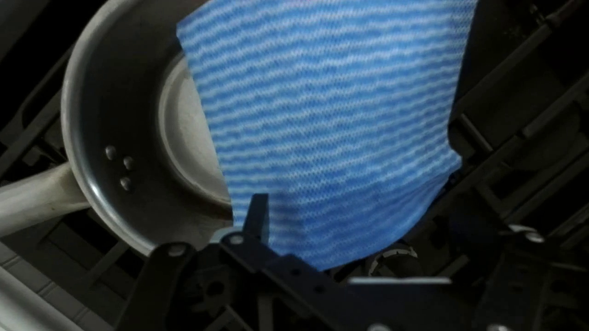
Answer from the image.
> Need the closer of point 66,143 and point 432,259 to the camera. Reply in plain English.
Out of point 66,143 and point 432,259, closest to the camera is point 66,143.
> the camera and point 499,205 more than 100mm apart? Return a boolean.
true
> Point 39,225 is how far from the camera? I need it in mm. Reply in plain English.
Measured from the camera, point 39,225 is 256mm away.
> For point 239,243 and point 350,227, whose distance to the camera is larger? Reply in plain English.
Of point 239,243 and point 350,227, the one sitting further away is point 350,227.
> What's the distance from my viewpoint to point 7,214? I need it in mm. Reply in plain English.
The range from the camera to point 7,214 is 166mm.
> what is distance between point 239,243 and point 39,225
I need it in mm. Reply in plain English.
In the real scene, point 239,243 and point 39,225 are separated by 227mm, point to point.
